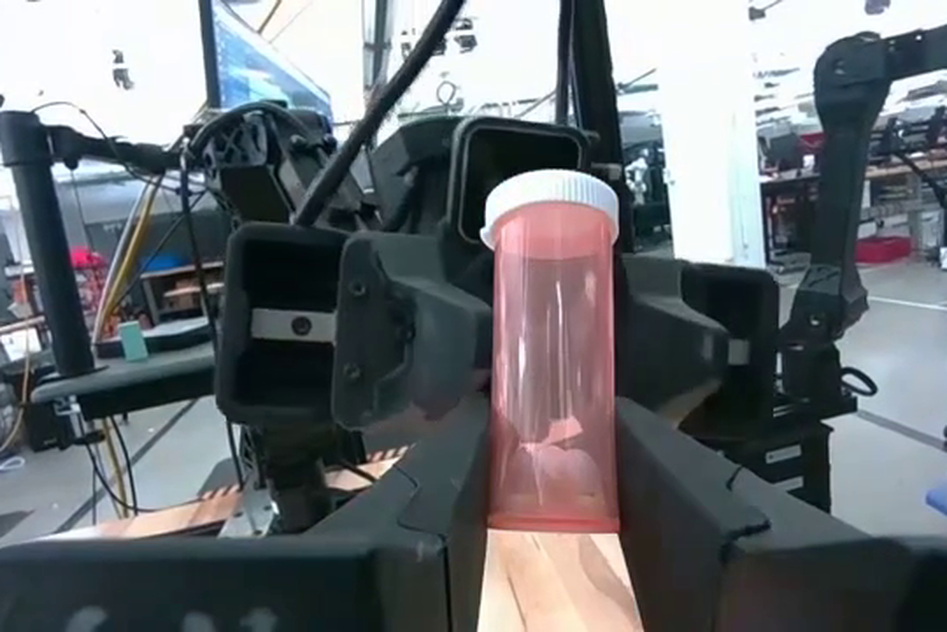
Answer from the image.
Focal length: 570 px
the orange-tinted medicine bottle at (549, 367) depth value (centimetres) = 10
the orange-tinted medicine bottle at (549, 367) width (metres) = 0.02
